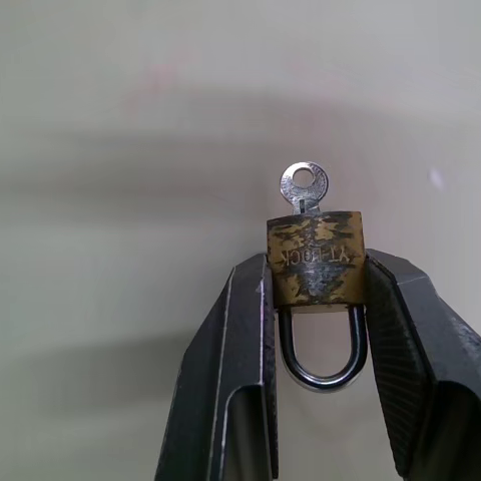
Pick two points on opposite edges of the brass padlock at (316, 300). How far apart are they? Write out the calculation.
Real span ≈ 5.5 cm
Edges: (315, 163), (318, 390)
Span in the image = √((318 − 315)² + (390 − 163)²) = 227 px
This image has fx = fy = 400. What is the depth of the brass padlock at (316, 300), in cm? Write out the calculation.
Distance = focal length × real span / span in the image = 400 × 5.5 / 227 = 9.7 cm
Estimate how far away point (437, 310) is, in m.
0.069
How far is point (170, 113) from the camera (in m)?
0.117
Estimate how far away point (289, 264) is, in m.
0.092
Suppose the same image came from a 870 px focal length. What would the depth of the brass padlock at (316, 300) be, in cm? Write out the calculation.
Distance = focal length × real span / span in the image = 870 × 5.5 / 227 = 21.1 cm
